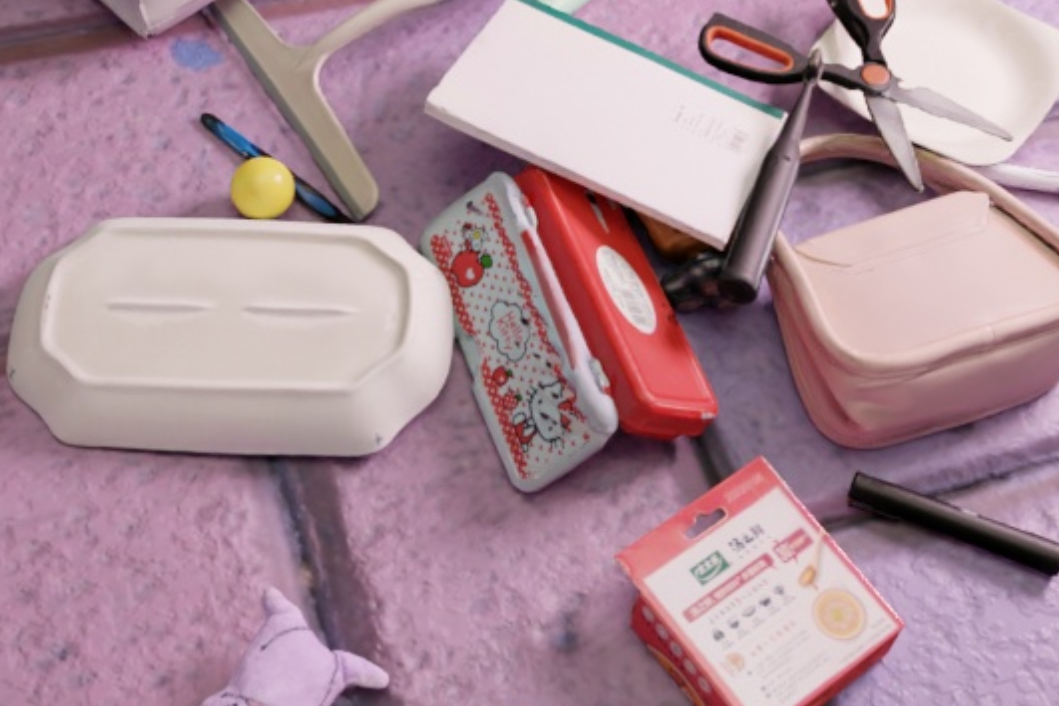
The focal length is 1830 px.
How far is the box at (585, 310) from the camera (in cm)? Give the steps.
Edge pixels: (497, 171), (600, 448)
True span ≈ 18.4 cm
Span in the image = √((600 - 497)² + (448 - 171)²) = 296 px
Depth = focal length × true span / span in the image = 1830 × 18.4 / 296 = 113.8 cm
